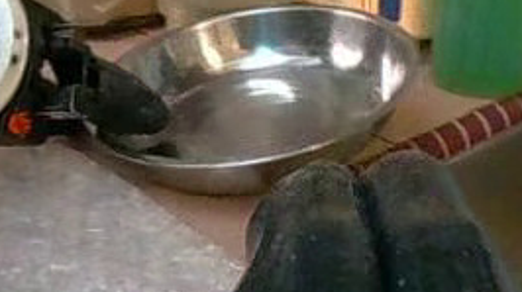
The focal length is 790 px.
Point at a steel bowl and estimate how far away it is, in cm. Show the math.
Position in the image: (283, 87)
Edges: (103, 149), (414, 45)
Size in the image = √((414 - 103)² + (149 - 45)²) = 328 px
Real size ≈ 17.1 cm
Depth = focal length × real size / size in the image = 790 × 17.1 / 328 = 41.2 cm
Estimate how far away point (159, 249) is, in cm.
28.6
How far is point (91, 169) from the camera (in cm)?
34.4
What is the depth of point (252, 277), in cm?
7.3
